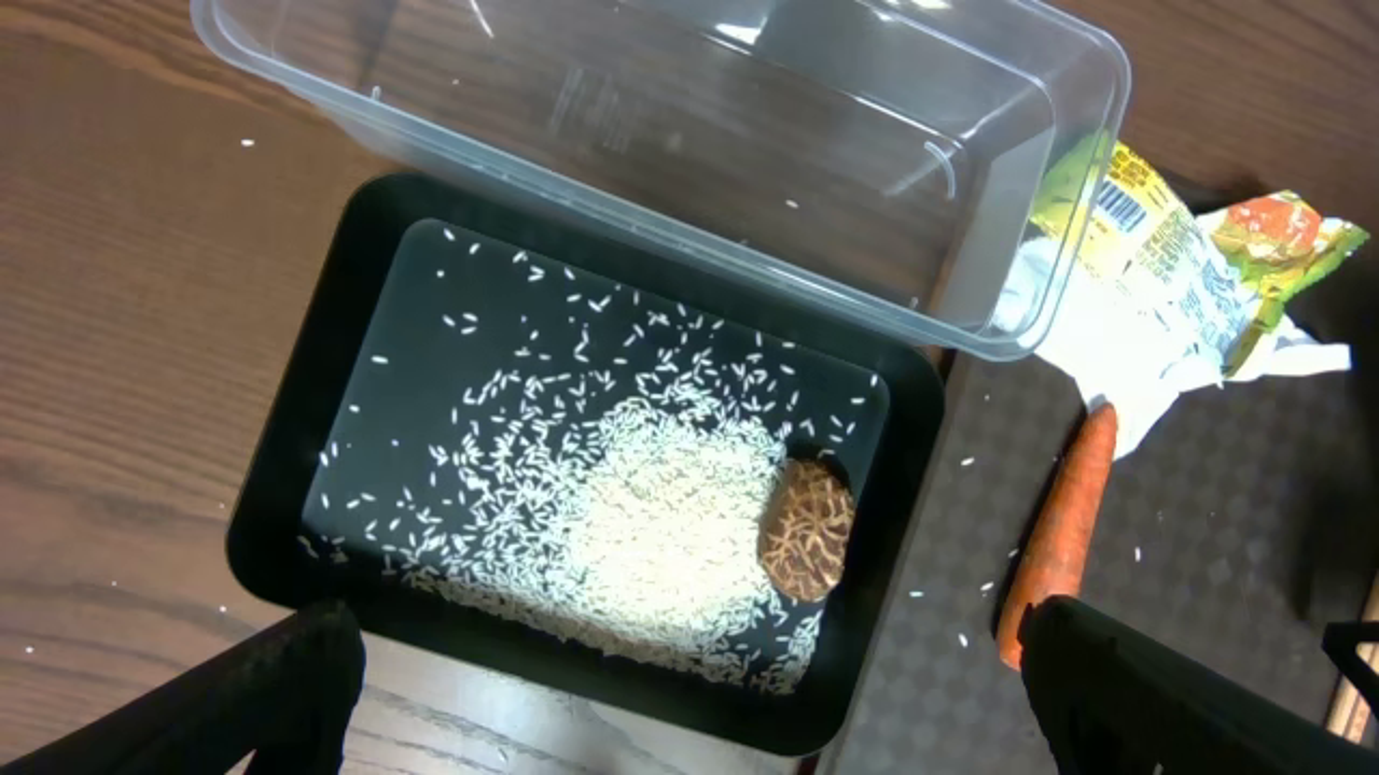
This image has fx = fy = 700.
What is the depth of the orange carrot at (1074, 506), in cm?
34.2
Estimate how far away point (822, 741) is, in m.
0.307
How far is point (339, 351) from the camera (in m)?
0.313
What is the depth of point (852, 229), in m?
0.346
